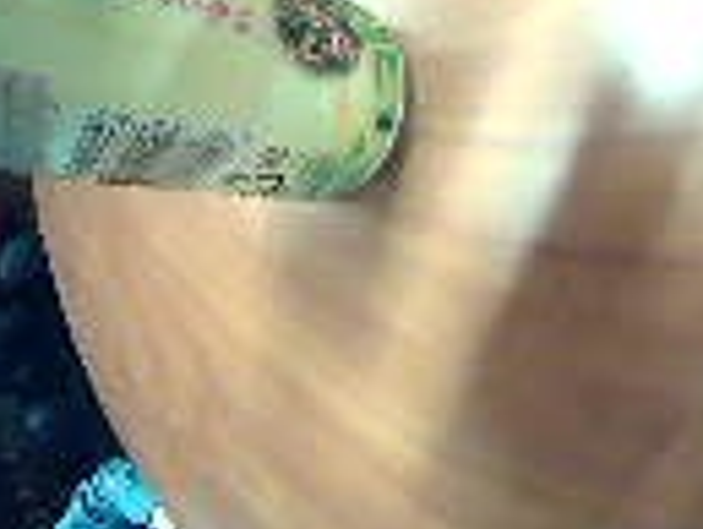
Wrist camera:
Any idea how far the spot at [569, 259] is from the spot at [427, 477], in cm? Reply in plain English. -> Straight-line distance, the spot at [569, 259] to the spot at [427, 477]: 8.2 centimetres.
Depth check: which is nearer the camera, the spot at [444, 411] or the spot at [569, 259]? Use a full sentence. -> Of the spot at [569, 259] and the spot at [444, 411], the one nearer the lens is the spot at [569, 259].
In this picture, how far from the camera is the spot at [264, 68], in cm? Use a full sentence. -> The range from the camera to the spot at [264, 68] is 8.0 centimetres.
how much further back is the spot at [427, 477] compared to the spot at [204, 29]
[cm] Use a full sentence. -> From the camera, the spot at [427, 477] is more distant than the spot at [204, 29] by 5.5 centimetres.
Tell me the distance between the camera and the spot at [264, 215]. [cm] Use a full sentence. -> The spot at [264, 215] appears at a camera distance of 16.5 centimetres.
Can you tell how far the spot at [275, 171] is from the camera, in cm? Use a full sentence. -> Measured from the camera, the spot at [275, 171] is 9.8 centimetres away.
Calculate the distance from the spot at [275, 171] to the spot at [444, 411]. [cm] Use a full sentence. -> The spot at [444, 411] lies at a distance from the spot at [275, 171] of about 7.7 centimetres.
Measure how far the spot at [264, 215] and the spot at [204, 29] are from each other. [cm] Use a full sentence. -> Measured point to point, the spot at [264, 215] and the spot at [204, 29] are 9.8 centimetres apart.
